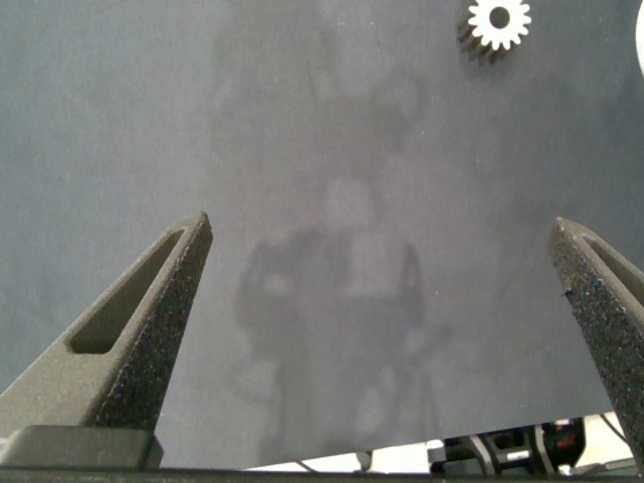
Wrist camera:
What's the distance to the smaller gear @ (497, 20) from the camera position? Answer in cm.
About 29.0 cm
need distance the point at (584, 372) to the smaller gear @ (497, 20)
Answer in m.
About 0.266 m
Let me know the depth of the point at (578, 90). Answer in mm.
About 310 mm
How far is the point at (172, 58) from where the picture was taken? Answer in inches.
About 12.0 in
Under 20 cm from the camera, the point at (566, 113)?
No
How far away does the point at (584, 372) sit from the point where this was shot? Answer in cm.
About 32.1 cm
